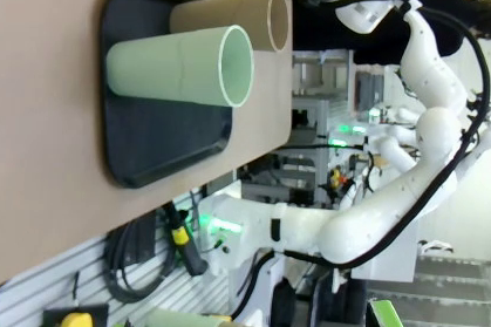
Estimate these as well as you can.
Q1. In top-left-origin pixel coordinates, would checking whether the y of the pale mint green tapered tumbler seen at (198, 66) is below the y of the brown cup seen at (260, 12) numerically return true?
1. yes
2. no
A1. 2.

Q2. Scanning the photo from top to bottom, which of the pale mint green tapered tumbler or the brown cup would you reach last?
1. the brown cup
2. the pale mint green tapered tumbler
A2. 2.

